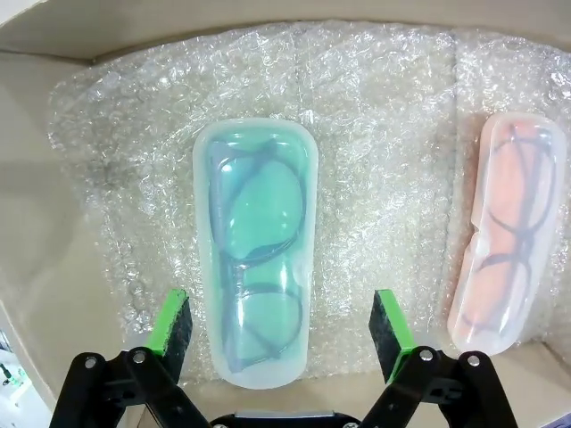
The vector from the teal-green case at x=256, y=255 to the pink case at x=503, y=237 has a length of 5.9 inches.
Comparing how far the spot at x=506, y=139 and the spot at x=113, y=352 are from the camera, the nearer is the spot at x=506, y=139.
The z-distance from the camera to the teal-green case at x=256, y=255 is 6.6 inches.
